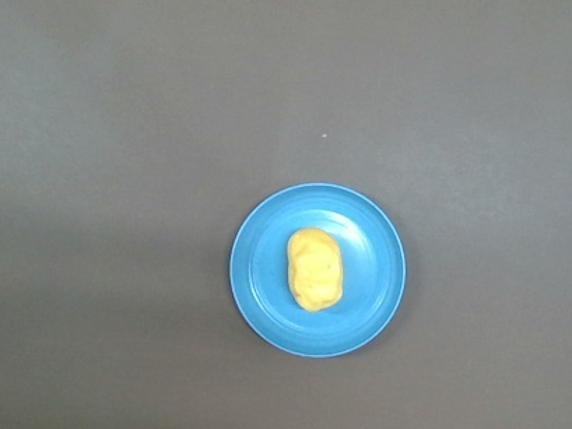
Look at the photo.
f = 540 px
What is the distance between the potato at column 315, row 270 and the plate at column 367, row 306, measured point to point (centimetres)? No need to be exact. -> approx. 8 centimetres
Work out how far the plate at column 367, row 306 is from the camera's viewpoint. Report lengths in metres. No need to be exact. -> approx. 0.61 metres
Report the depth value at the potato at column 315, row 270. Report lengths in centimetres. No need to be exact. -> approx. 58 centimetres
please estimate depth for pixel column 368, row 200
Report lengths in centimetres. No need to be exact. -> approx. 61 centimetres
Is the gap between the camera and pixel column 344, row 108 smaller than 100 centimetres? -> yes
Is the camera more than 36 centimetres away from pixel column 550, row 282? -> yes
